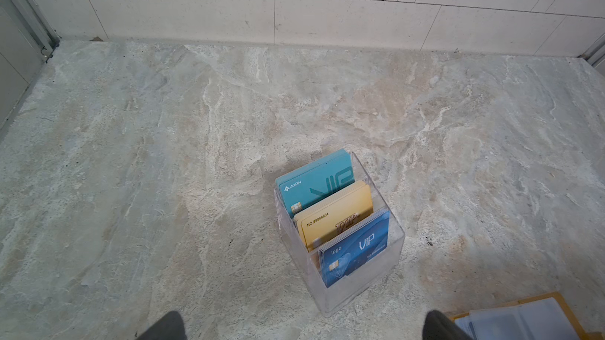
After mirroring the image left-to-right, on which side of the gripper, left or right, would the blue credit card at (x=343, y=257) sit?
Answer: Left
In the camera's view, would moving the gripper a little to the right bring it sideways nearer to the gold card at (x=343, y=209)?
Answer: Yes
